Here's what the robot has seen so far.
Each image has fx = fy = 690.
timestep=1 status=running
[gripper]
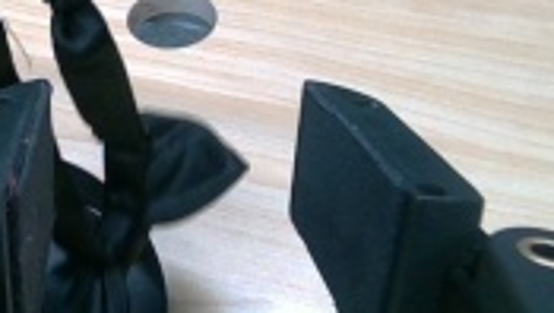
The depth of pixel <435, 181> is 0.080 metres.
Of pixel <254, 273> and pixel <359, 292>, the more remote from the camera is pixel <254, 273>.
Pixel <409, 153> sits 0.086 metres from the camera.
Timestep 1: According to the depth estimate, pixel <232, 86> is 0.346 metres from the camera.
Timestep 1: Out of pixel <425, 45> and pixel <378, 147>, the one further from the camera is pixel <425, 45>.
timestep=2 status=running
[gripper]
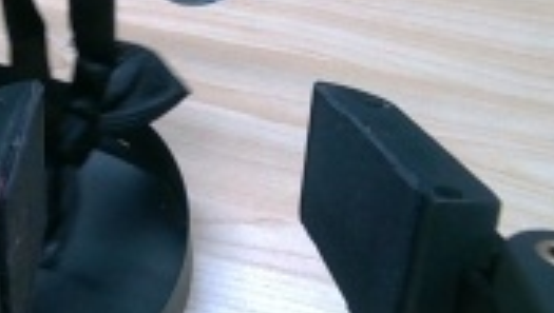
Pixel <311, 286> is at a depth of 0.286 metres.
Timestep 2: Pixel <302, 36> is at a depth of 0.376 metres.
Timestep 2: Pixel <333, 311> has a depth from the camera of 0.279 metres.
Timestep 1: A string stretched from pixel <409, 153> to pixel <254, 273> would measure 0.205 metres.
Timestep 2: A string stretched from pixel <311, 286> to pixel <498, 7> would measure 0.199 metres.
